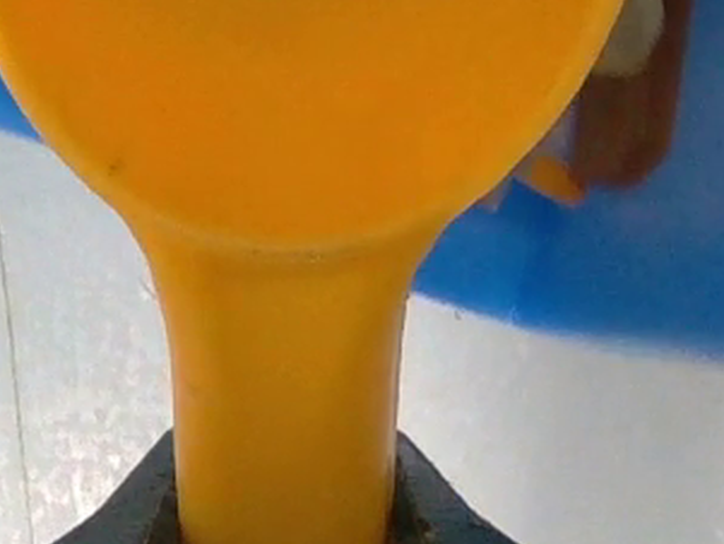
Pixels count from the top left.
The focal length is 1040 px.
Point column 188, row 138 or point column 705, row 439, which one's closer? Reply in plain English. Answer: Point column 188, row 138 is closest.
Point column 720, row 518 or point column 174, row 530, which one's closer? Reply in plain English. Answer: Point column 174, row 530 is closest.
Point column 294, row 244 or point column 152, row 489, which one's closer? Reply in plain English. Answer: Point column 294, row 244 is closest.
Point column 174, row 530 is how far from point column 188, row 138? Reply in plain English. Answer: Roughly 4.2 centimeters in a straight line.
